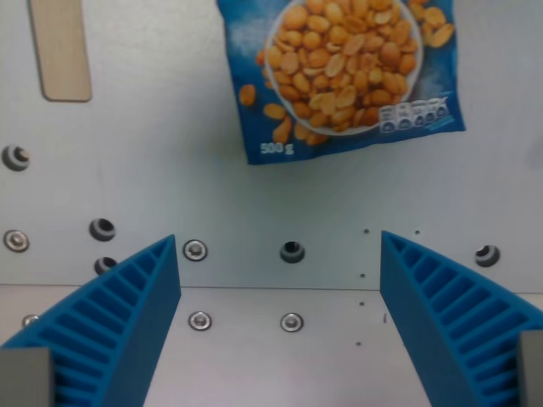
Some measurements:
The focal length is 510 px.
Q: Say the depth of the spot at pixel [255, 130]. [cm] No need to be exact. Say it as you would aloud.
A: thirty-two centimetres
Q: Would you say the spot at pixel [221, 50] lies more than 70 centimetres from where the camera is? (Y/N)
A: N
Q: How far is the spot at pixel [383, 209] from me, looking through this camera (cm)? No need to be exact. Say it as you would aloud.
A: thirty-six centimetres
